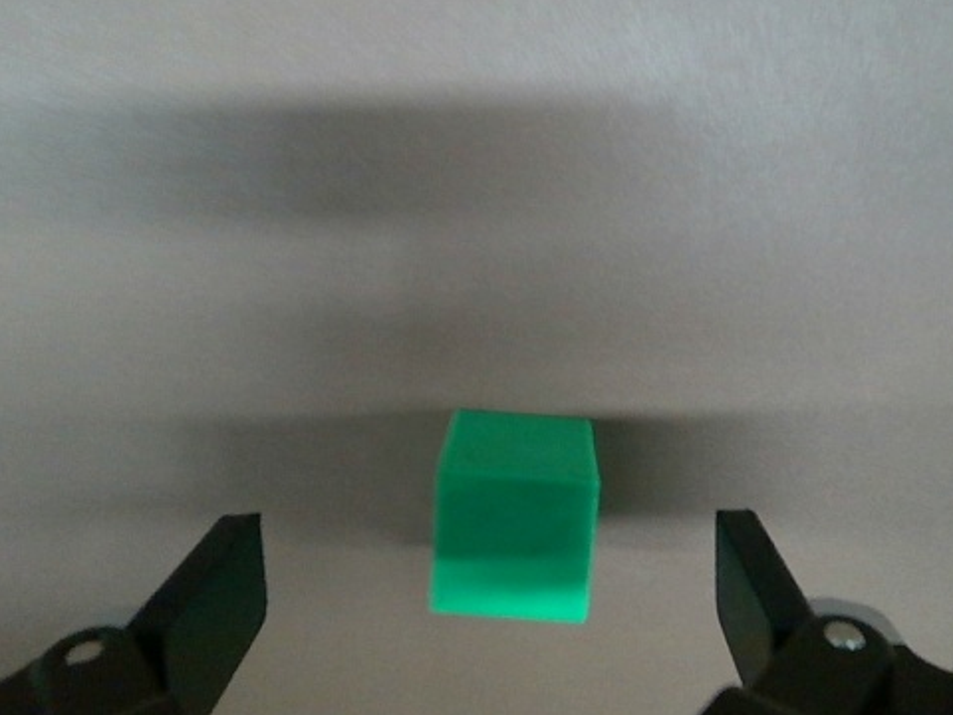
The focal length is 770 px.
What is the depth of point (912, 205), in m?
0.18
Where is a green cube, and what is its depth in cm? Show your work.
Position in the image: (515, 535)
Endpoints: (508, 618), (523, 414)
Apparent size = sqrt((523 - 508)^2 + (618 - 414)^2) = 205 px
Physical size ≈ 4.5 cm
Distance = focal length * physical size / apparent size = 770 * 4.5 / 205 = 16.9 cm
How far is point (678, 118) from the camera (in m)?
0.18
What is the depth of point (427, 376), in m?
0.19
